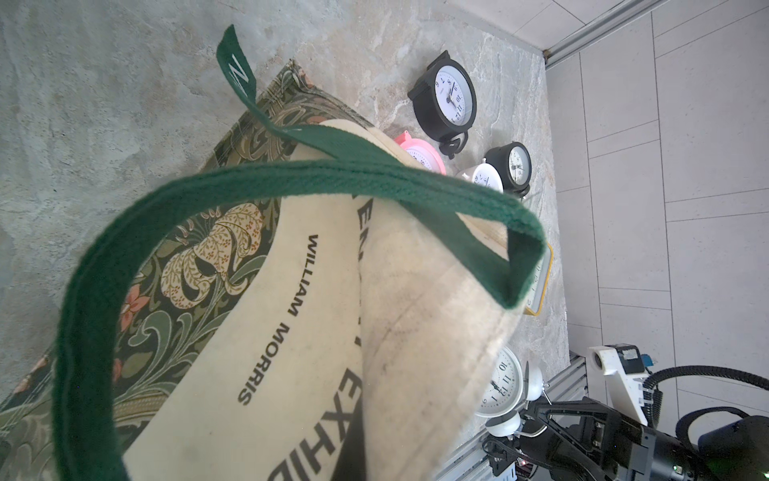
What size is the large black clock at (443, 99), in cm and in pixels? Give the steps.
Actual size ~ 10.8 cm
Edges: (422, 75), (468, 128)
Size in the image = sqrt((468 - 422)**2 + (128 - 75)**2) = 70 px
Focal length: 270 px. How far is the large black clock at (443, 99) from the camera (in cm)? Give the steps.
Depth = focal length * actual size / size in the image = 270 * 10.8 / 70 = 41.7 cm
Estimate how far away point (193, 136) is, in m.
0.27
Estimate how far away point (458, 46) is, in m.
0.48
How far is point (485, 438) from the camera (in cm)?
47.9
